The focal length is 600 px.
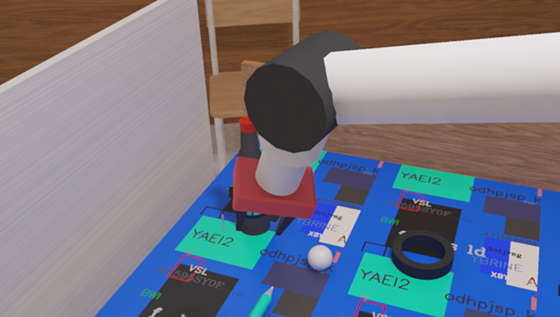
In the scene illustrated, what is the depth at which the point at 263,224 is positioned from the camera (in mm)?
1121

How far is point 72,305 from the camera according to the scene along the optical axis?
3.614ft

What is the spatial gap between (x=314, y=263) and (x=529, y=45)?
0.670 meters

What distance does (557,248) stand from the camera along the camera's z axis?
1.069m

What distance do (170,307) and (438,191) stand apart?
1.944ft

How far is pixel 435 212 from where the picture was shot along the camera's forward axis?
3.836ft

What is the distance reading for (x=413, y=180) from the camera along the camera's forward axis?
1268mm

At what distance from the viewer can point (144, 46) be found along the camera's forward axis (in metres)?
1.174

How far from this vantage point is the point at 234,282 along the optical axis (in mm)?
1021

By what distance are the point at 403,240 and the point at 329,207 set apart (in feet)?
0.603

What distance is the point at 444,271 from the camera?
3.321ft

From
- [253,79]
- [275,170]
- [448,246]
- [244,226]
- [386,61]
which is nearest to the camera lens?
[386,61]

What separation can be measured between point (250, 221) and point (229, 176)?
21.6 centimetres

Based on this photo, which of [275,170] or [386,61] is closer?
[386,61]

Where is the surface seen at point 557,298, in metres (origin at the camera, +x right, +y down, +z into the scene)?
(0.449, 0.227, 0.965)

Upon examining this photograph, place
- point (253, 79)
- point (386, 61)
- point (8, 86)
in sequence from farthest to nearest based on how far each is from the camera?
point (8, 86)
point (253, 79)
point (386, 61)

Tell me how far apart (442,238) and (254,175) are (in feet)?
1.842

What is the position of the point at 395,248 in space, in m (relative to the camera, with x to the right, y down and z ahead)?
(0.204, 0.158, 1.046)

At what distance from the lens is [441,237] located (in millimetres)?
1068

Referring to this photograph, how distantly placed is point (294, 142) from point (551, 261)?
28.64 inches

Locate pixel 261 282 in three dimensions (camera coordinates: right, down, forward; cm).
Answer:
(-3.2, 21.2, 101.9)

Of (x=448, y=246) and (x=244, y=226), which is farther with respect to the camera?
(x=244, y=226)

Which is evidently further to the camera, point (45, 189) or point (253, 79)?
point (45, 189)
